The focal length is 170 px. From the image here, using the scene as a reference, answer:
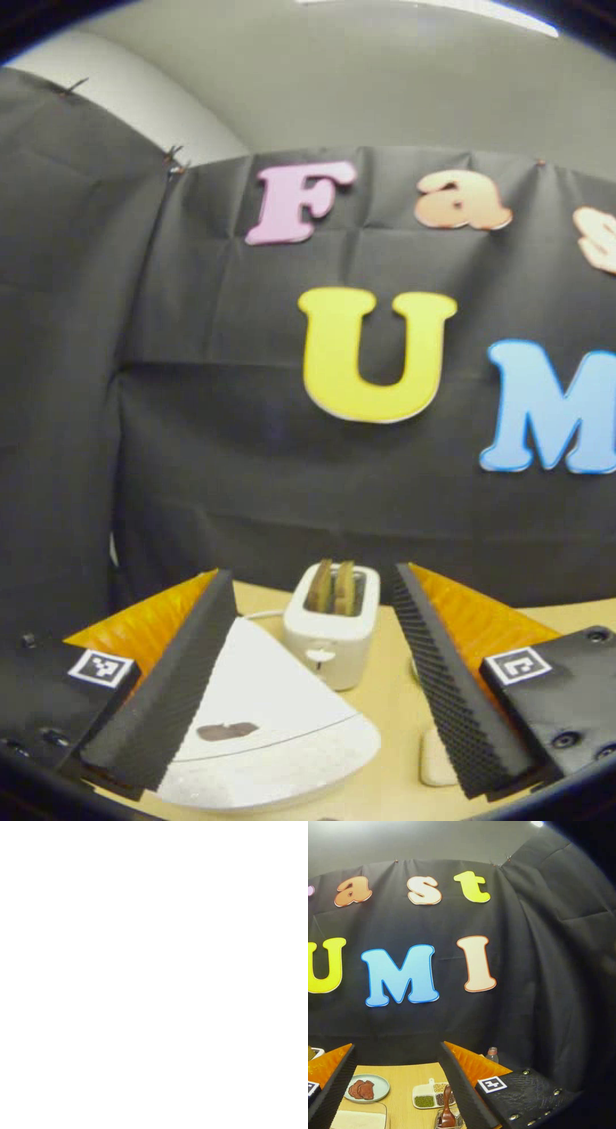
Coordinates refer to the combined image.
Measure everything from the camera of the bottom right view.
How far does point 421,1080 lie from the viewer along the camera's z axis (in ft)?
1.743

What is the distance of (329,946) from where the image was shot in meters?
0.575

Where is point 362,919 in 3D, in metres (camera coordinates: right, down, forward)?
(-0.464, -0.320, 0.650)

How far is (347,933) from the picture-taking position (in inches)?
24.21

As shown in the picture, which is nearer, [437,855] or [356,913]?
[356,913]

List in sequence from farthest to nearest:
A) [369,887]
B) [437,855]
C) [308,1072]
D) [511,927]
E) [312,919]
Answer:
[437,855], [511,927], [369,887], [312,919], [308,1072]

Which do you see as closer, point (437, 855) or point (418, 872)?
point (418, 872)

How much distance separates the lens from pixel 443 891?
835 mm

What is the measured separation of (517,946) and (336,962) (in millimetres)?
947

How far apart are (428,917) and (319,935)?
0.575 m

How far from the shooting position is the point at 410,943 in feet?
2.401

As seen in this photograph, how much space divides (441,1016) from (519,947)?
23.46 inches

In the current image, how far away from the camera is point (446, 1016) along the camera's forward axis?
0.764m

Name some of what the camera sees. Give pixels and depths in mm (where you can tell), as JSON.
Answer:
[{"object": "plate", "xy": [368, 1088], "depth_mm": 402}, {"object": "pale board", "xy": [359, 1122]}, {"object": "divided white tray", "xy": [432, 1095], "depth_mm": 430}]

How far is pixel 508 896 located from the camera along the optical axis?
37.40 inches

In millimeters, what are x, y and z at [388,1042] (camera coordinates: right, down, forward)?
(-324, 373, 665)

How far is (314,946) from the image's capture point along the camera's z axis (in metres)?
0.541

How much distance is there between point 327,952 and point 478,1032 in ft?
2.937
